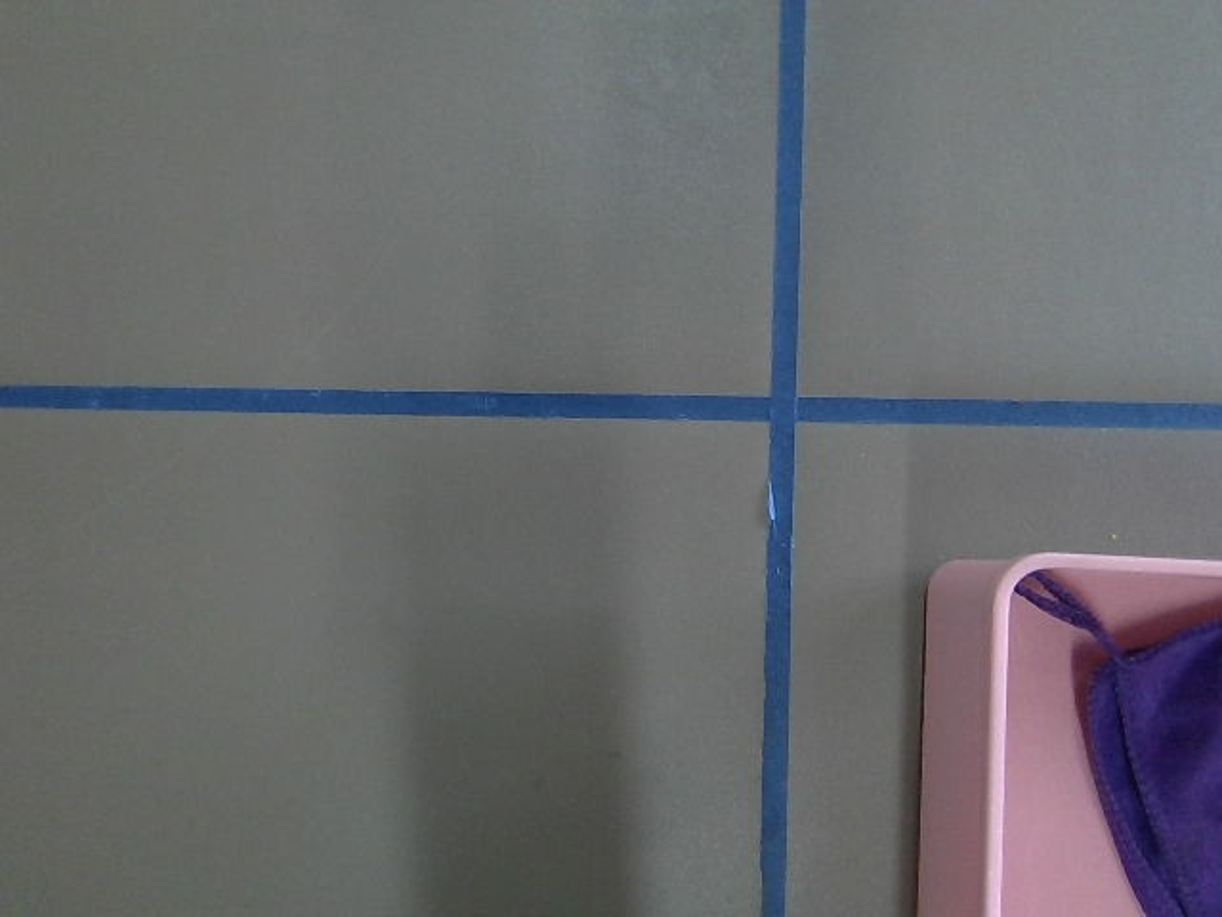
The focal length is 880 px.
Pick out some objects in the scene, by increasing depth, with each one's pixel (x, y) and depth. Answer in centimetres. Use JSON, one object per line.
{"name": "purple cloth", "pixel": [1156, 713], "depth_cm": 33.1}
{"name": "pink plastic bin", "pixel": [1014, 824], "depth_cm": 34.0}

